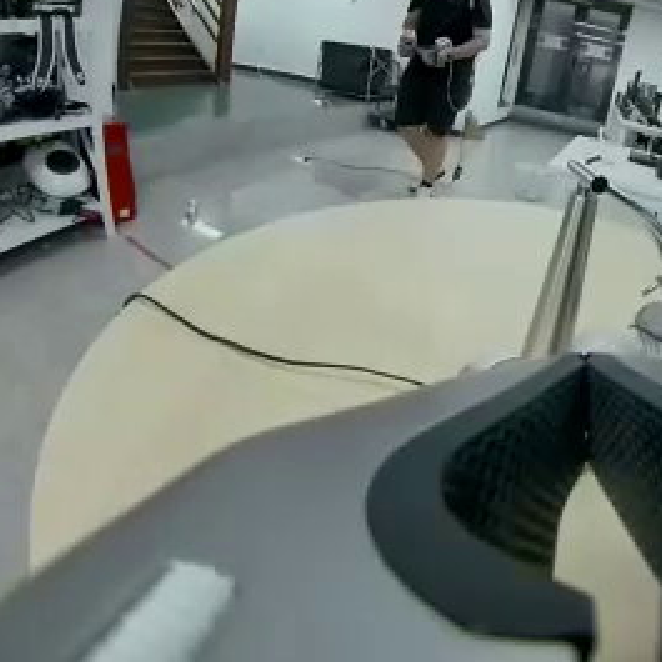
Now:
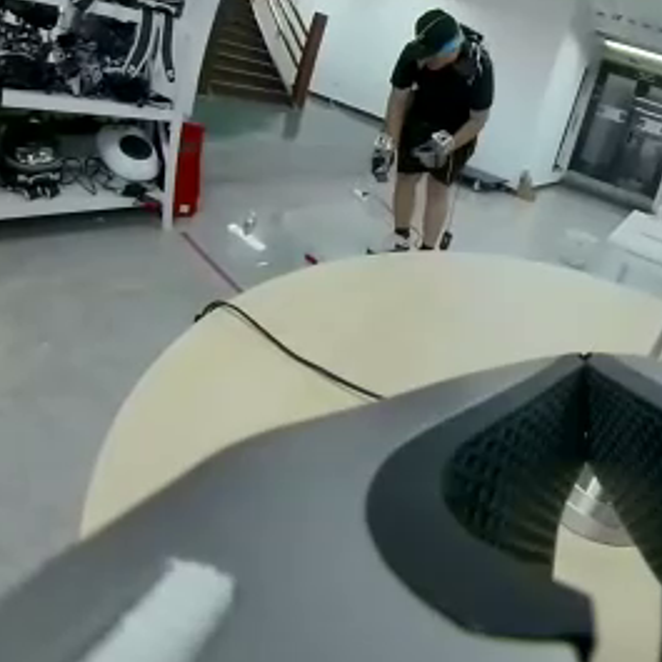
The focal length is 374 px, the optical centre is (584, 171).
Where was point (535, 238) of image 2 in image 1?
[488, 178]
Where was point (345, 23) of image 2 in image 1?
out of view
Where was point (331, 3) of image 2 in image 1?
out of view
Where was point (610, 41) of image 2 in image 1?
out of view
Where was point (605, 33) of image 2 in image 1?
out of view
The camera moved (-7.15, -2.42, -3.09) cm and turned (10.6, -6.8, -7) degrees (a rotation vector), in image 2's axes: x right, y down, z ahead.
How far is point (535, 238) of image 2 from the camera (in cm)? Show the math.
Match in image 1: (488, 178)
Lens distortion: small
With the camera's turn undone = (488, 178) rotated by (-10.6, 6.8, 7) degrees = (528, 238)
Disparity in x = 528 - 535 = -7 px, too small to triangulate
Depth by eye ≈ 365.0 cm
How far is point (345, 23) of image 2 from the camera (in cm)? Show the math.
Match in image 1: out of view, so can't triangulate
Depth by eye ≈ 486.2 cm
